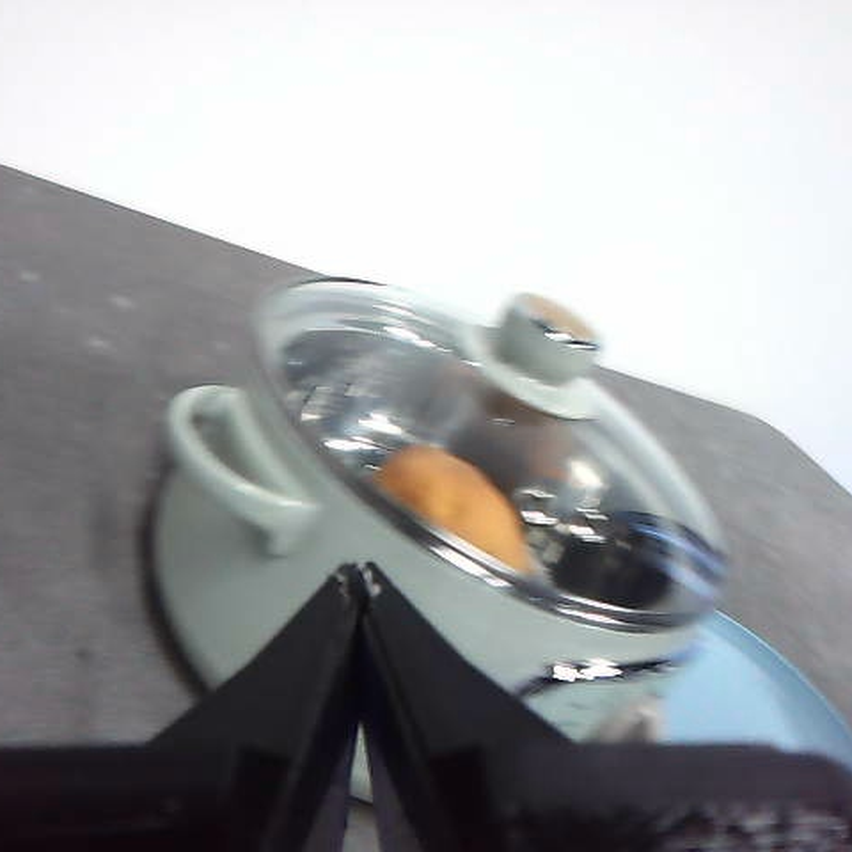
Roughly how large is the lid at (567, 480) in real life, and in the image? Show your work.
Actual size ≈ 23.6 cm
Edge pixels: (298, 284), (717, 589)
Size in pixels = √((717 − 298)² + (589 − 284)²) = 518 px
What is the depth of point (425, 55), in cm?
76.0
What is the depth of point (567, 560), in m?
0.44
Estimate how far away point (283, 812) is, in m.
0.07
